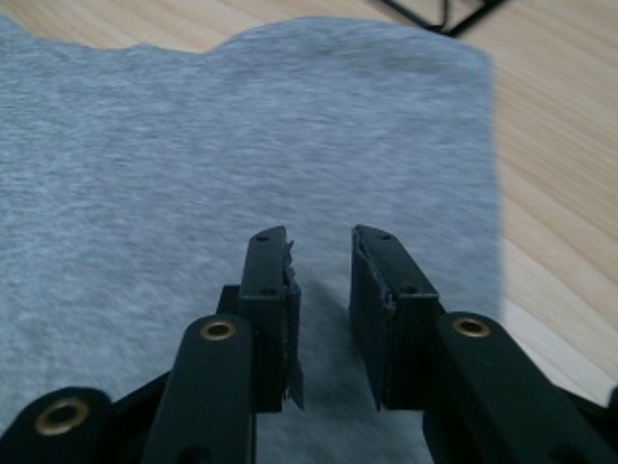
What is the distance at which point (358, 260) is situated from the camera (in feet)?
0.31

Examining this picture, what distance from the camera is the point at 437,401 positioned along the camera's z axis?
0.231 ft

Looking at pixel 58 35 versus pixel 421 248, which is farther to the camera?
pixel 58 35

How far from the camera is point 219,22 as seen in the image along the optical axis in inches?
6.78

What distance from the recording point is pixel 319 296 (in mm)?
106

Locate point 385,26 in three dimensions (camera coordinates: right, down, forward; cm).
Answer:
(3.2, -8.6, 17.7)

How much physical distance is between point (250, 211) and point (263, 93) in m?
0.05

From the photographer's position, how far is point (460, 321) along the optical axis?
0.07 meters

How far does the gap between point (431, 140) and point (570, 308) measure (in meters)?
0.07

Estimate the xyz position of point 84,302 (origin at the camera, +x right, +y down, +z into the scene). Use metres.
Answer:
(-0.064, 0.020, 0.116)

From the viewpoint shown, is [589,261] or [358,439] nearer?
[358,439]

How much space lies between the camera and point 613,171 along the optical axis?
0.15m

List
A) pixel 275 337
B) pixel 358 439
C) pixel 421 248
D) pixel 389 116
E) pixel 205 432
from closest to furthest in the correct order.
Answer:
pixel 205 432 < pixel 275 337 < pixel 358 439 < pixel 421 248 < pixel 389 116

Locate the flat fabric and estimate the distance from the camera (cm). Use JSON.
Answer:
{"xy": [116, 174], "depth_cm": 13.5}

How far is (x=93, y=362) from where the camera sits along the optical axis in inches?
4.29

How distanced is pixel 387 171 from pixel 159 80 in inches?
3.59

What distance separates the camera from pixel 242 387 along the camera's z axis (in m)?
0.05

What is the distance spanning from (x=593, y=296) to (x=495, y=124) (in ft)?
0.22
